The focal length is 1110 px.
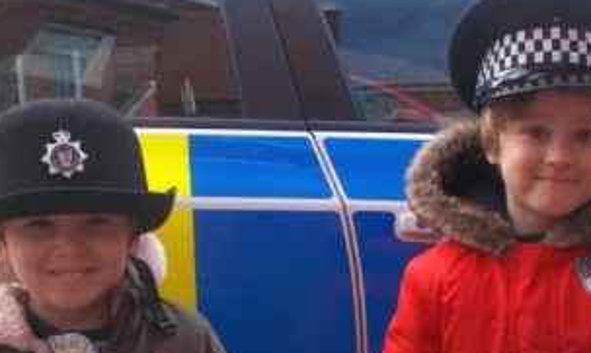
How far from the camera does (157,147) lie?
210cm

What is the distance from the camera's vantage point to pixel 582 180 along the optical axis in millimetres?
1464

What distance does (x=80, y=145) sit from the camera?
4.66 feet

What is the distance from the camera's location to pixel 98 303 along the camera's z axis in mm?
1488

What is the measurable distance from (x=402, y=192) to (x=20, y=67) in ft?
2.55

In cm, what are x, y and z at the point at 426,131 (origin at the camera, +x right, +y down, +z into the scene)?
(26, -9, 221)

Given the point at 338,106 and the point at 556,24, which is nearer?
the point at 556,24

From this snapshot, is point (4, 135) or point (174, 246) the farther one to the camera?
point (174, 246)

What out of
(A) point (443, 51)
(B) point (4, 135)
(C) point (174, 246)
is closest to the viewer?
(B) point (4, 135)

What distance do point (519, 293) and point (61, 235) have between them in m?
0.61

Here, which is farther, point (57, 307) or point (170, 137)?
point (170, 137)

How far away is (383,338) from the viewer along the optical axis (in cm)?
202

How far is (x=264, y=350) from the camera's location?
199cm

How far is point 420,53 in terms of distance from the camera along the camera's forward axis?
233 centimetres

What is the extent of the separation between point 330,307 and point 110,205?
2.27 ft

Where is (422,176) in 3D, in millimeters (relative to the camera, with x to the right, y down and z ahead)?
(187, 0, 1630)

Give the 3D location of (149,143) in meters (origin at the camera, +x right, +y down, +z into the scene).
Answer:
(-0.27, -0.06, 2.10)

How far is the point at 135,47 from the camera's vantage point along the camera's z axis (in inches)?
88.3

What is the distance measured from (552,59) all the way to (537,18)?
0.08m

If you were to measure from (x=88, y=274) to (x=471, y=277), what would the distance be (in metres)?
0.51

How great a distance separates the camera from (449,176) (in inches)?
65.1

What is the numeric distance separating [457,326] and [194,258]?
2.09 ft

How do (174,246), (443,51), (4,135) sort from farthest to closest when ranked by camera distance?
(443,51), (174,246), (4,135)
